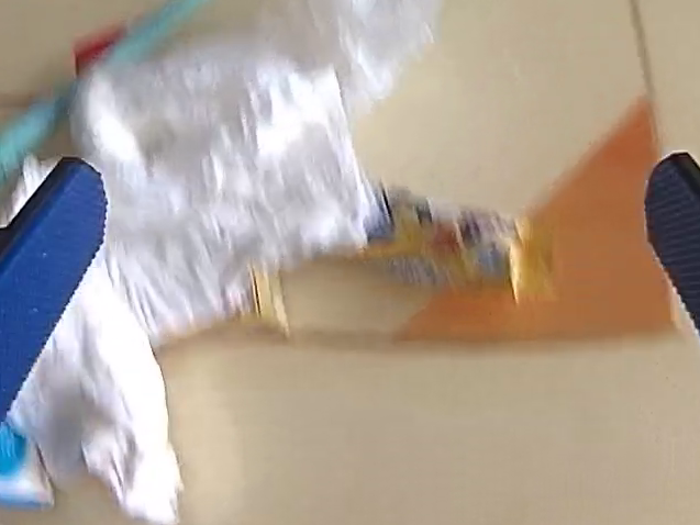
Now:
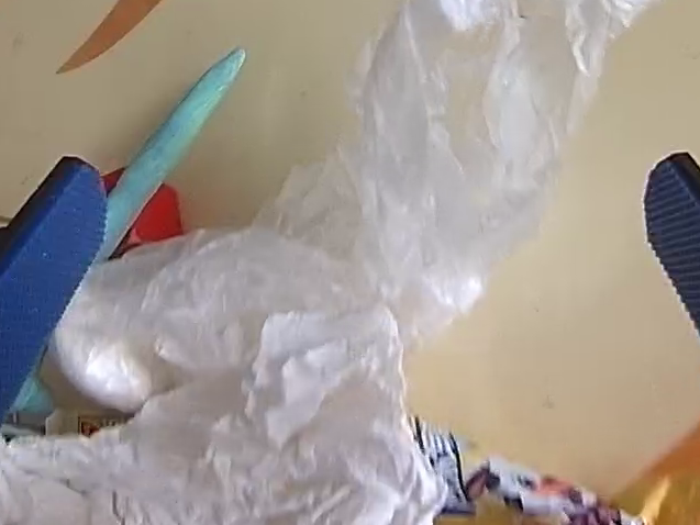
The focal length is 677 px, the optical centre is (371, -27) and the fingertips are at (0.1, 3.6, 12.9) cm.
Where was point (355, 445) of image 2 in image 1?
[313, 165]
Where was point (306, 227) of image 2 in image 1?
[272, 32]
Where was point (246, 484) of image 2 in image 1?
[220, 218]
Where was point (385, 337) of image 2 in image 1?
[333, 93]
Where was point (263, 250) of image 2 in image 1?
[247, 46]
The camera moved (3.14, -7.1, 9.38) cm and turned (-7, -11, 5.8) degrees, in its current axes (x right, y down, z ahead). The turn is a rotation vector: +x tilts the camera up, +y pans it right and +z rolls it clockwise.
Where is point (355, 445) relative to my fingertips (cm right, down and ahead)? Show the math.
Same point in image 1: (313, 165)
Lens distortion: too large to triangulate
Depth ≈ 12.5 cm
Right of the camera ≈ -0.4 cm
Down from the camera ≈ 10.6 cm
From the fingertips = (right, down, depth) - fingertips = (-0.4, 10.6, 12.5) - (0.1, 3.6, 12.9) = (-0.5, 7.0, -0.4) cm
Would the fingertips close on that exact spot? no
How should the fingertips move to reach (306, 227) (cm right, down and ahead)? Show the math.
Same point in image 1: (272, 32)
Lens distortion: small
With the camera's turn undone = (272, 32) rotated by (7, 11, -5.8) degrees = (405, -48)
Shift in y = -48 - 227 = -275 px
Pixels from centre = -48 - (-27) = -21 px
Depth = (focal length · move down - pixels from centre · move ahead) / shift = (677 · (-7.1) - (-21) · 9.38) / (-275) = (-4806.7 - (-196.98)) / (-275) = -4609.72 / (-275) = 16.8 cm
Right of the camera ≈ -1.7 cm
Down from the camera ≈ 6.7 cm
From the fingertips = (right, down, depth) - fingertips = (-1.7, 6.7, 16.8) - (0.1, 3.6, 12.9) = (-1.8, 3.1, 3.9) cm
Would the fingertips close on that exact spot? no
